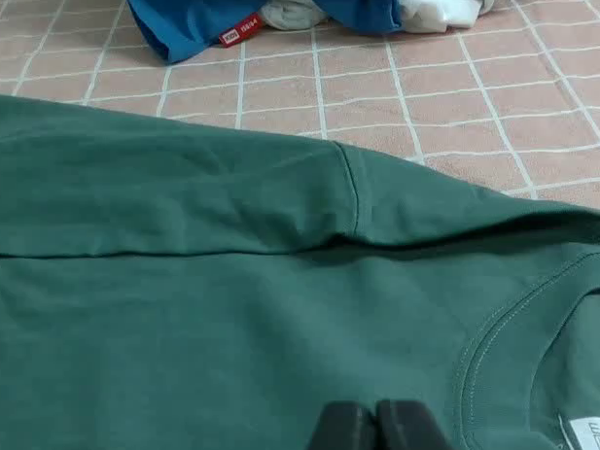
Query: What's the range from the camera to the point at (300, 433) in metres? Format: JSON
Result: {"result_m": 0.306}
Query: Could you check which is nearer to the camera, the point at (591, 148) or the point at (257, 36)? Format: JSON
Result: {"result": "point at (591, 148)"}
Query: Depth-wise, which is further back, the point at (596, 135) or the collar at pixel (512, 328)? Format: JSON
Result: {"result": "point at (596, 135)"}
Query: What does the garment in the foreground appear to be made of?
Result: It appears to be made of a soft woven or knitted fabric.
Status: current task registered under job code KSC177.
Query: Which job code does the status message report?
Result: KSC177
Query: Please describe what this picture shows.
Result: A green garment with a stitched neckline lies partly folded on a pinkish surface with a white grid pattern, with blue and white fabric items behind it and two dark gripper tips at the lower edge.
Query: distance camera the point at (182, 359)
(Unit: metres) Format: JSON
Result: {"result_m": 0.345}
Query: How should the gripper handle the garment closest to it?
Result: It should pinch the fabric gently at an edge or fold and lift slowly to avoid snagging or creasing it.
